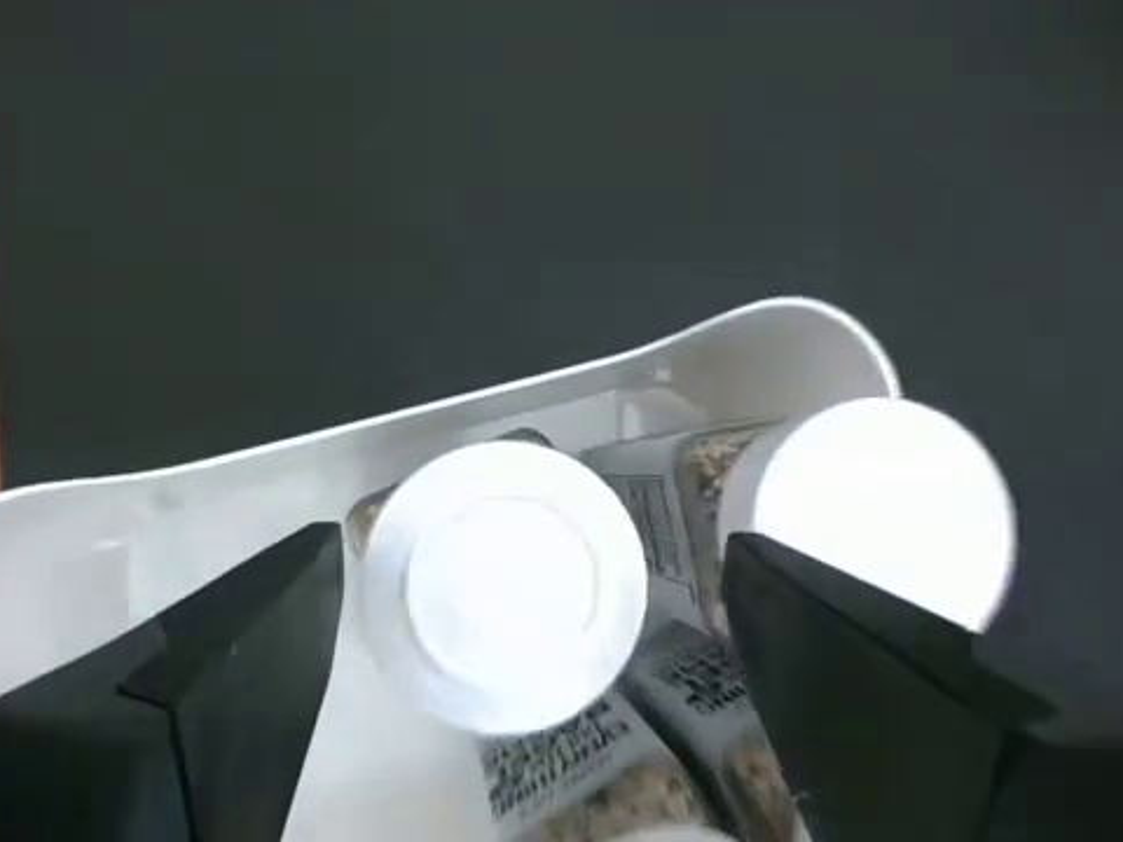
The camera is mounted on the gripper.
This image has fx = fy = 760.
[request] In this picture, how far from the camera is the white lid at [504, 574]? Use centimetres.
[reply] Roughly 10.6 cm from the viewpoint.
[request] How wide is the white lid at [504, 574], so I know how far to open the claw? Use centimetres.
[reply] Looks like 4.1 cm.
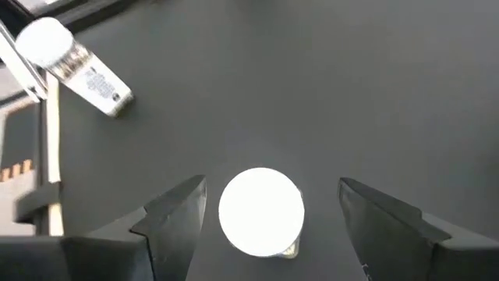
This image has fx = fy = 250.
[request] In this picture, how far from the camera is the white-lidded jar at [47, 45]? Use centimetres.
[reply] Roughly 23.0 cm from the viewpoint.
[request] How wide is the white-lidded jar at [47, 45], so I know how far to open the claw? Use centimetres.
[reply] Looks like 4.2 cm.
